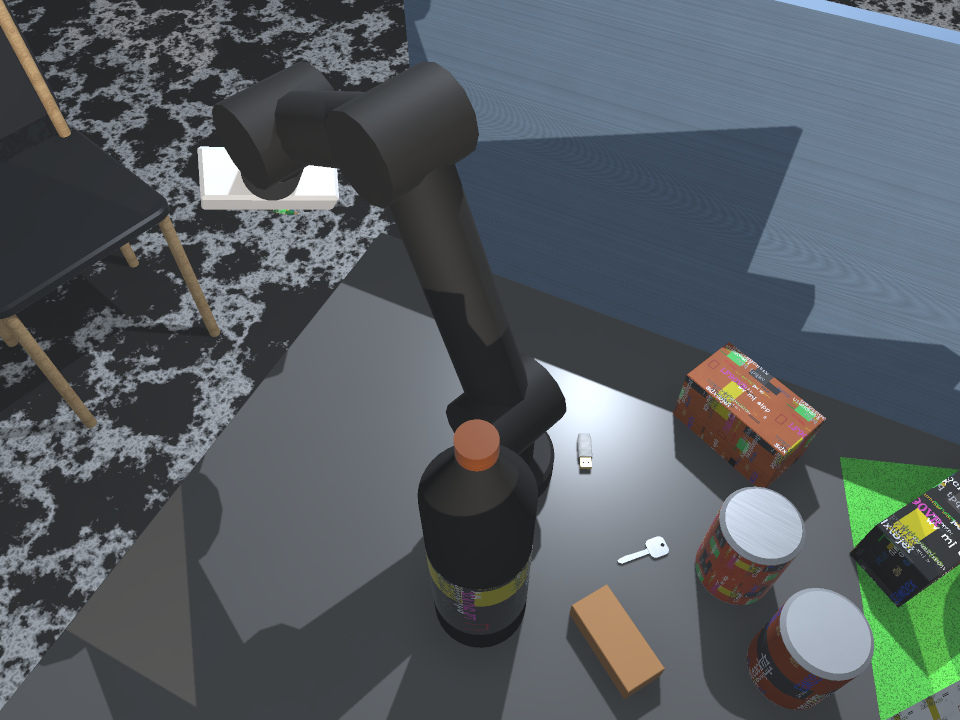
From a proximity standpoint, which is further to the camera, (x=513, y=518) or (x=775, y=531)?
(x=775, y=531)

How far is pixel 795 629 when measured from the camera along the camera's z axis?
0.641 meters

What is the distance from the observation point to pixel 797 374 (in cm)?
108.1

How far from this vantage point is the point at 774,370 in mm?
1096

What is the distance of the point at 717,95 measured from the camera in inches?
32.56

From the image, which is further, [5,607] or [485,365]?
[5,607]

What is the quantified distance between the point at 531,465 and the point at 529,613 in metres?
0.145

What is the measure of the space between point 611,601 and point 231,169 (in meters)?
0.569

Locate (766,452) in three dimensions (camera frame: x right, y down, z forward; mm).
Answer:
(285, 92, 789)

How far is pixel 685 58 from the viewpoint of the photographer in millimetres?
813

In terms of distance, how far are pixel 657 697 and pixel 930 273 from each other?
54.1 cm

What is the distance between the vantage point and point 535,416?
2.405 ft

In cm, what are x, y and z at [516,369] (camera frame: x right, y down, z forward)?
(3.3, 0.9, 71.4)

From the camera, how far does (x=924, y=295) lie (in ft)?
2.931

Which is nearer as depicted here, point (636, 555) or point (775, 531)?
point (775, 531)

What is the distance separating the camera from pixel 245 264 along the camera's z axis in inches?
89.96

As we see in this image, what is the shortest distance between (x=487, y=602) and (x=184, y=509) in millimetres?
367
